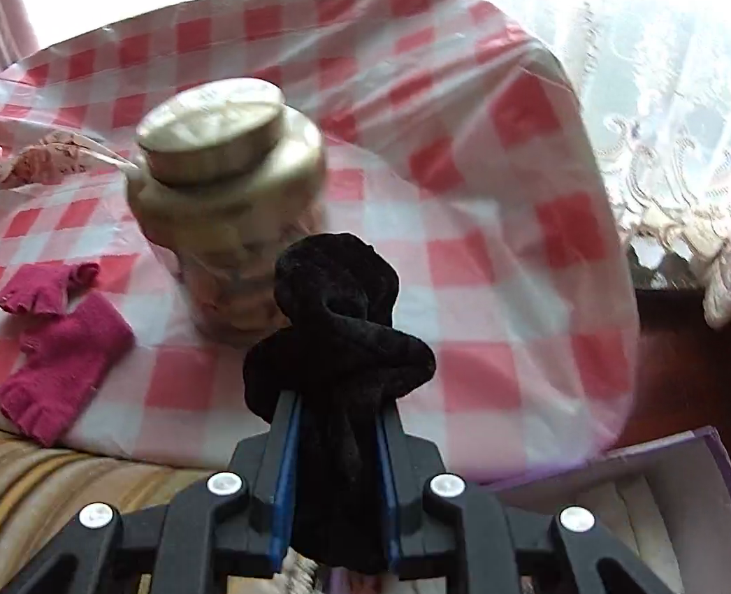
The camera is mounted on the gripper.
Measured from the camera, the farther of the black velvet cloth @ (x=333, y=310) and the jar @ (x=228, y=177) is the jar.
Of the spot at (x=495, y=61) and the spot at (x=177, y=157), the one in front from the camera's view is the spot at (x=177, y=157).
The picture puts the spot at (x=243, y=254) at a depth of 26 centimetres.
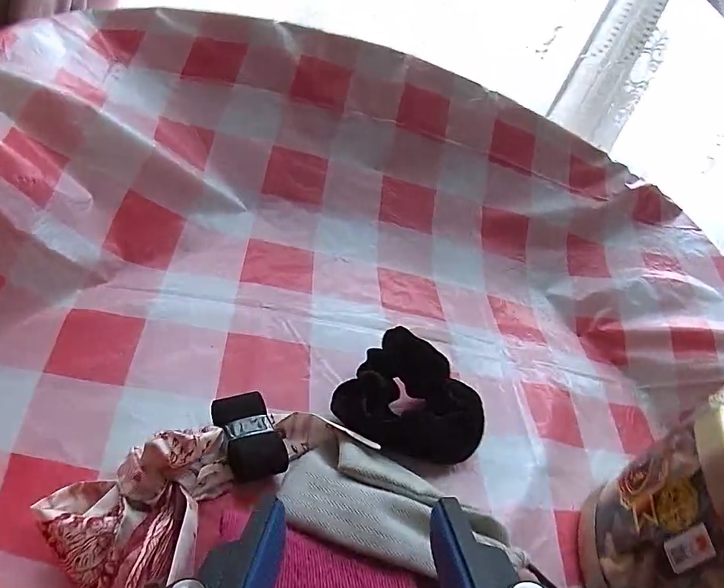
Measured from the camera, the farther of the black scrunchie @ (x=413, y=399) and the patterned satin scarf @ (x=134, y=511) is the black scrunchie.
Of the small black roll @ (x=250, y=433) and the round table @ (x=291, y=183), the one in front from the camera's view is the small black roll.
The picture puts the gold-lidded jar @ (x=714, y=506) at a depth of 15 centimetres.
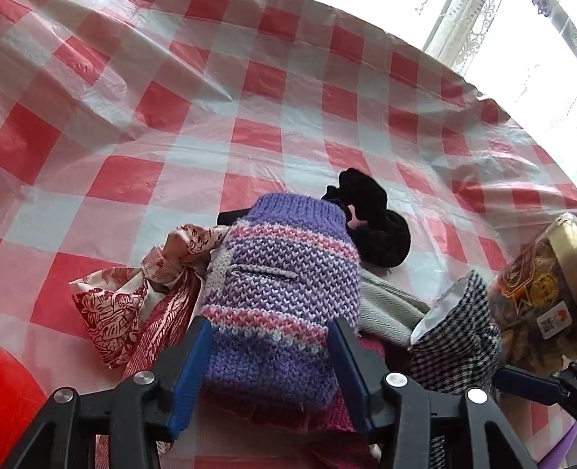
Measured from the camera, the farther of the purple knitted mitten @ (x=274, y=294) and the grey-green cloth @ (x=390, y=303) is the grey-green cloth.
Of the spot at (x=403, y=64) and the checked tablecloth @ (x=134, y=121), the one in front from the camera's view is the checked tablecloth @ (x=134, y=121).
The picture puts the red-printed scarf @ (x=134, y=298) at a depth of 13 centimetres.
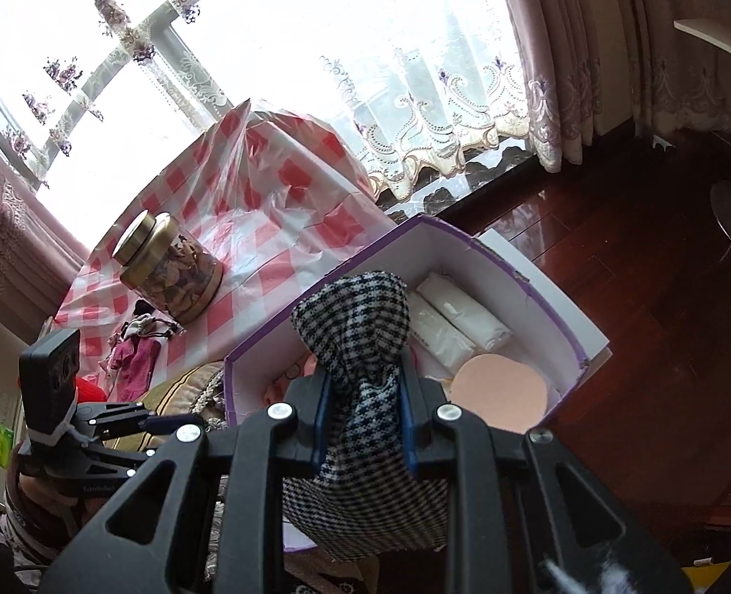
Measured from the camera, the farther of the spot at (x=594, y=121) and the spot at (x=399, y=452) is the spot at (x=594, y=121).
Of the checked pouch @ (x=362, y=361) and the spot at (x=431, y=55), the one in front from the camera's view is the checked pouch @ (x=362, y=361).
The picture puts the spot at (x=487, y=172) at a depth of 108 centimetres.
